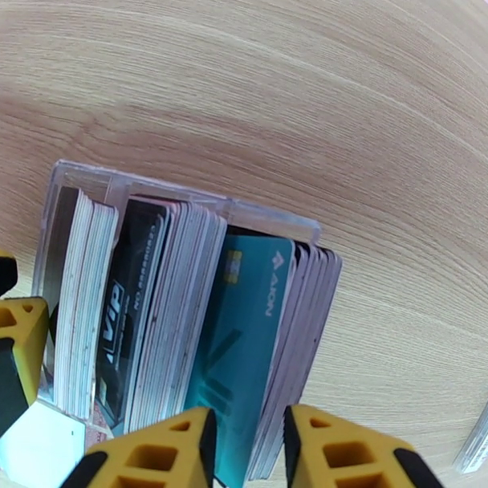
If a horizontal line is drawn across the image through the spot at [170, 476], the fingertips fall above it.
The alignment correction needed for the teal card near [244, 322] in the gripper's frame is 0 centimetres left and 2 centimetres up.
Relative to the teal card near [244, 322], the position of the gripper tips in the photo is lower.
